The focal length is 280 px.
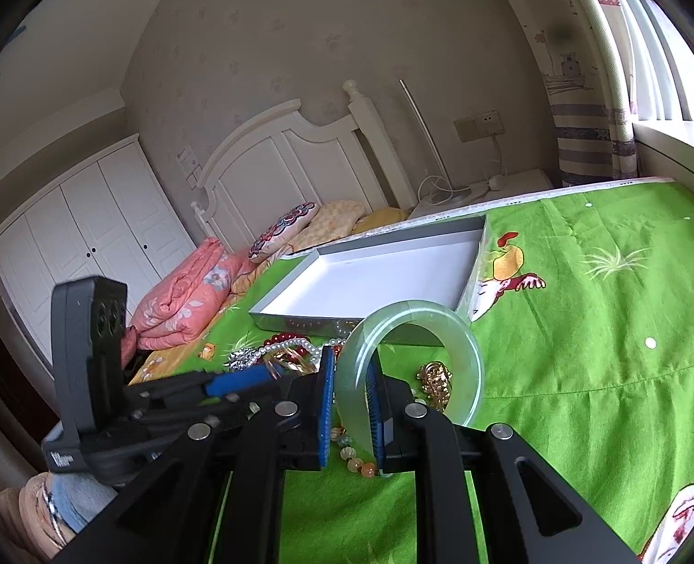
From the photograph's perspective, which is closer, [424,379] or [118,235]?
[424,379]

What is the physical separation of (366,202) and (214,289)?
0.793 metres

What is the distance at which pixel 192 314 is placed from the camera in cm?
104.8

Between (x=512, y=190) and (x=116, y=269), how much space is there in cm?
253.4

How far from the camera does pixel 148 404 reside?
13.9 centimetres

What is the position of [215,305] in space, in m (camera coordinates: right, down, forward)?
(-0.596, 0.105, 1.170)

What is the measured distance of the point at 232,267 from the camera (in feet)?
4.302

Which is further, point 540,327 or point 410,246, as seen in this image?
point 410,246

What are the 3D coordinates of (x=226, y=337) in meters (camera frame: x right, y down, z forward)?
(-0.200, 0.091, 0.426)

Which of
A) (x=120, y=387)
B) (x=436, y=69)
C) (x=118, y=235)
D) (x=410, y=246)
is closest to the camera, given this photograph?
(x=120, y=387)

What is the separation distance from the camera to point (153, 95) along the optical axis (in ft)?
4.546

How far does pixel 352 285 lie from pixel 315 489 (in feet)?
0.840

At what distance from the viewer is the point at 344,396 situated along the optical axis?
110mm

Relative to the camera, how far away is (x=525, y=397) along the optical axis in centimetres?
13.2

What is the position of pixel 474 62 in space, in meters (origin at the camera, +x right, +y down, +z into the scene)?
(0.438, -0.762, 0.668)

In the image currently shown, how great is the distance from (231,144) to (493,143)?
128.7 cm

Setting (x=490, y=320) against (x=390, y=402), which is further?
(x=490, y=320)

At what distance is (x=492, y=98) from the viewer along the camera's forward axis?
0.723 metres

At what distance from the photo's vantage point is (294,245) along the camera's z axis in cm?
101.8

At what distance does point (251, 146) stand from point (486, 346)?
145.4 cm

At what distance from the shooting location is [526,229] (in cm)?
27.6

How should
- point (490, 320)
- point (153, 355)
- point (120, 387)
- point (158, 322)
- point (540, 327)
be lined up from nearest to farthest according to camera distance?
1. point (120, 387)
2. point (540, 327)
3. point (490, 320)
4. point (158, 322)
5. point (153, 355)

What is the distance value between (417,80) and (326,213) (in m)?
0.661
